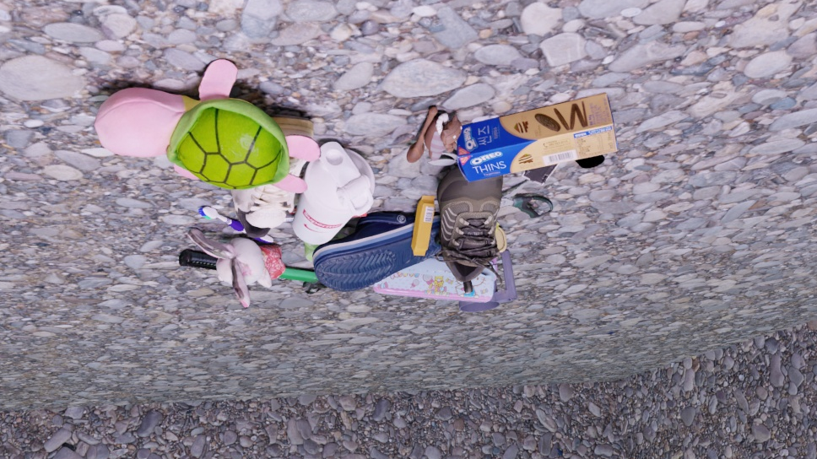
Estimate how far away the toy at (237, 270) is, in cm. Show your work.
Edge pixels: (189, 230), (250, 304)
True span across the view ~ 16.0 cm
Span in the image = sqrt((250 - 189)**2 + (304 - 230)**2) = 96 px
Focal length ~ 770 px
Distance from the camera = focal length * true span / span in the image = 770 * 16.0 / 96 = 128.3 cm
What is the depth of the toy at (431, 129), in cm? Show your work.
Edge pixels: (436, 106), (408, 162)
True span across the view ~ 8.1 cm
Span in the image = sqrt((436 - 408)**2 + (162 - 106)**2) = 63 px
Distance from the camera = focal length * true span / span in the image = 770 * 8.1 / 63 = 99.0 cm
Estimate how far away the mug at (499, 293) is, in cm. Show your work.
Edge pixels: (509, 252), (460, 310)
True span across the view ~ 15.4 cm
Span in the image = sqrt((509 - 460)**2 + (310 - 252)**2) = 76 px
Distance from the camera = focal length * true span / span in the image = 770 * 15.4 / 76 = 156.0 cm
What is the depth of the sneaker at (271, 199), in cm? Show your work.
Edge pixels: (308, 119), (246, 233)
True span across the view ~ 16.8 cm
Span in the image = sqrt((308 - 246)**2 + (233 - 119)**2) = 130 px
Distance from the camera = focal length * true span / span in the image = 770 * 16.8 / 130 = 99.5 cm
